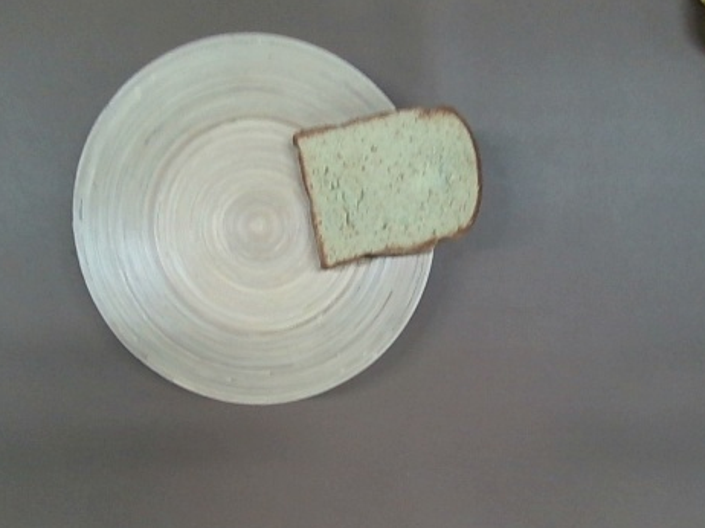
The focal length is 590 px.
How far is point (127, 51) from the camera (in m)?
0.502
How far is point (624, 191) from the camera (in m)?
0.519
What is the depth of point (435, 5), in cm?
49.5
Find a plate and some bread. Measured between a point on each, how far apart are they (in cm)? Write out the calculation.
Plate: at (194, 240), depth ≈ 51.9 cm
Bread: at (391, 179), depth ≈ 46.7 cm
Difference in the image plane ≈ 17.3 cm
Depth difference = 51.9 − 46.7 = 5.2 cm
Straight-line distance = √(difference in the image plane² + depth difference²) = √(17.3² + 5.2²) = 18.1 cm
